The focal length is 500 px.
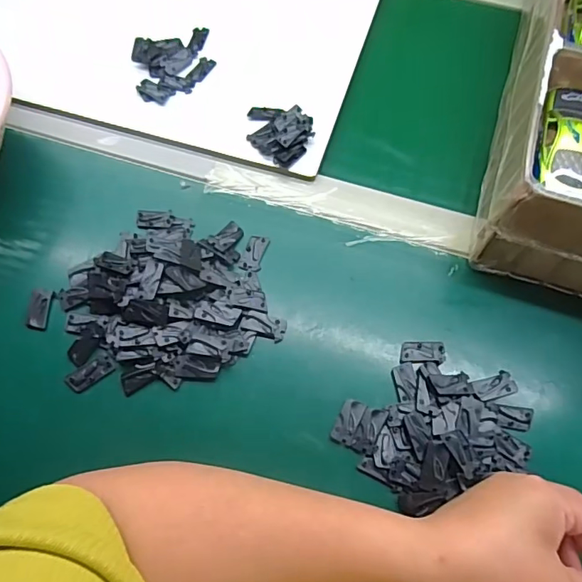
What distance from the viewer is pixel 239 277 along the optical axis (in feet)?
1.355

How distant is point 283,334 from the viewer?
398 millimetres

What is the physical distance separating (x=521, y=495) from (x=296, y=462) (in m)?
0.146

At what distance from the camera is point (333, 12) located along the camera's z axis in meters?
0.541

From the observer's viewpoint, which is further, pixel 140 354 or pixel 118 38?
pixel 118 38

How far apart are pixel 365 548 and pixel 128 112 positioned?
1.376ft

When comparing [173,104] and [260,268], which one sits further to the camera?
[173,104]

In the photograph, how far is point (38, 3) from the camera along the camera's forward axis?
0.541 metres

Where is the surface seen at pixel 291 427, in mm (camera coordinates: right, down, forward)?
(0, 100, 365)

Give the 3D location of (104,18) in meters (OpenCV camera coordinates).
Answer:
(-0.199, -0.289, 0.530)

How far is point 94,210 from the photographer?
448 millimetres

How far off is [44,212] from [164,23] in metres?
0.241

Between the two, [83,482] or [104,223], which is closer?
[83,482]

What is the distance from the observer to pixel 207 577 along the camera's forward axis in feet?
0.873

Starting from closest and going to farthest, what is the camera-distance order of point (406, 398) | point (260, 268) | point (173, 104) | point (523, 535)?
point (523, 535) → point (406, 398) → point (260, 268) → point (173, 104)

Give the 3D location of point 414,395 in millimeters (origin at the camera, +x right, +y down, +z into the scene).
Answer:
(93, 79, 376)

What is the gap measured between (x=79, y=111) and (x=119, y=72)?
0.191 ft

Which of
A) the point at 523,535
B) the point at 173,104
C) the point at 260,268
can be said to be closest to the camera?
the point at 523,535

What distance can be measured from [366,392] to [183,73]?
35.6 centimetres

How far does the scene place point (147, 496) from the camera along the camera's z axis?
0.279 metres

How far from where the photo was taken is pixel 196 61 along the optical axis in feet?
1.646

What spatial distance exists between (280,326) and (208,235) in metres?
0.101

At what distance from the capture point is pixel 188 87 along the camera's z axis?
49.1cm
